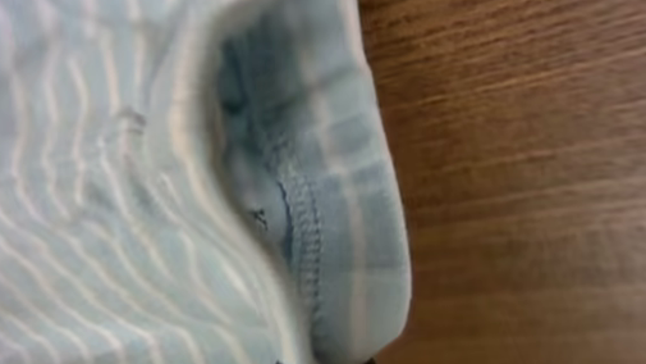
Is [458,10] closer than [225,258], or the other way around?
[458,10]

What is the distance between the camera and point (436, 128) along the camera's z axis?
3.27 inches

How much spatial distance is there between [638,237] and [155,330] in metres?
0.123

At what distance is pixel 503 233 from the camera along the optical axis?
0.089 m

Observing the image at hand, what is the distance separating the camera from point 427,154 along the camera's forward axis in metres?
0.085

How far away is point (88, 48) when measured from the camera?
0.091 m

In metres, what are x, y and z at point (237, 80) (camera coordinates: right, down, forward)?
(-0.018, -0.021, 0.088)

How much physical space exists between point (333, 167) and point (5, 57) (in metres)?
0.079

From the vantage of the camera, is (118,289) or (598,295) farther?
(118,289)

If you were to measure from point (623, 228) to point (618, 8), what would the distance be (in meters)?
0.043

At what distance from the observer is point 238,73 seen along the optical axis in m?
0.087

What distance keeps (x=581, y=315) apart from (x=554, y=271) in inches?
0.56

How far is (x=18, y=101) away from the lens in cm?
10.1

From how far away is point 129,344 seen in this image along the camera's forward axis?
0.124m

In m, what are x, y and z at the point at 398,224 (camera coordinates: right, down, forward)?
(0.017, 0.010, 0.093)

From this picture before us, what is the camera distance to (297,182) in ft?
0.310

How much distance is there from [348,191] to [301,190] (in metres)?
0.011

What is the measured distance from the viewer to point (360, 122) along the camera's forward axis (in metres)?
0.086

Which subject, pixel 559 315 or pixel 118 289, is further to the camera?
pixel 118 289

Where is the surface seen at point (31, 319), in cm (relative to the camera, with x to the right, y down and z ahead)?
(-9.0, 4.3, 12.8)
